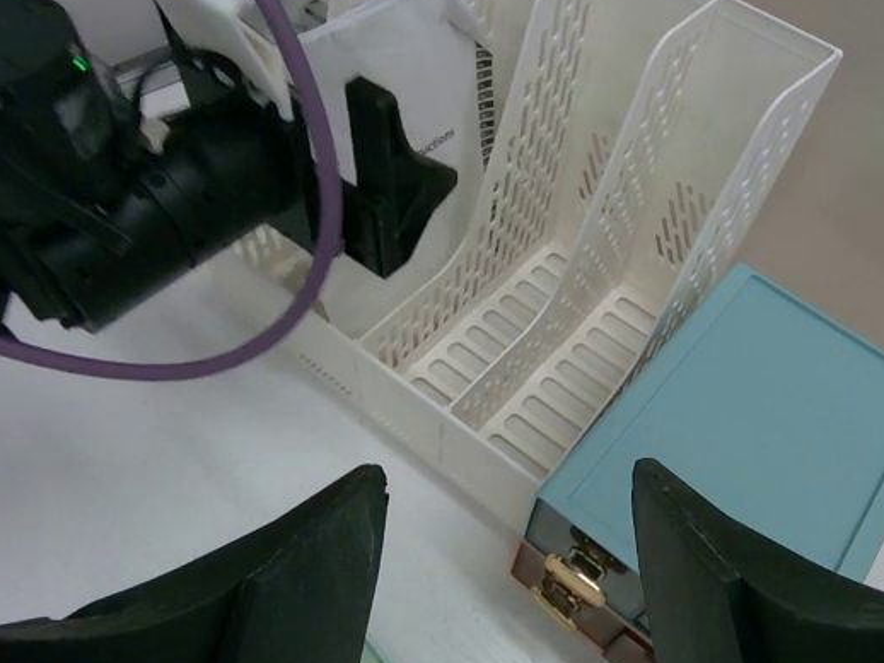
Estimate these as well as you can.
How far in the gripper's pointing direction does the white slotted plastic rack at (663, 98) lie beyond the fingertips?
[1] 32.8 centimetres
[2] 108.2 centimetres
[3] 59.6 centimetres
1
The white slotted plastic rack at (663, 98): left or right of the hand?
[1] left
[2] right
2
